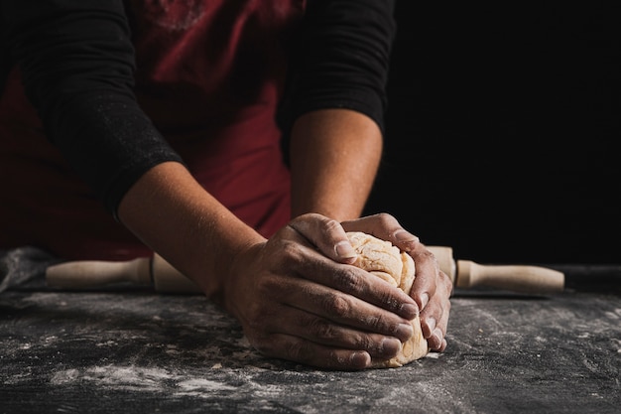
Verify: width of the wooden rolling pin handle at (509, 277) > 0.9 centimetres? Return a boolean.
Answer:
true
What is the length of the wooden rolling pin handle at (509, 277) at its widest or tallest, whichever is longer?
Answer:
9.2 centimetres
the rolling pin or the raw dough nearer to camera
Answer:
the raw dough
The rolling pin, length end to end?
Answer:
44.3 centimetres
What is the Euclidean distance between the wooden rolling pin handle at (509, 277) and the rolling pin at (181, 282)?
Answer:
28.1 centimetres
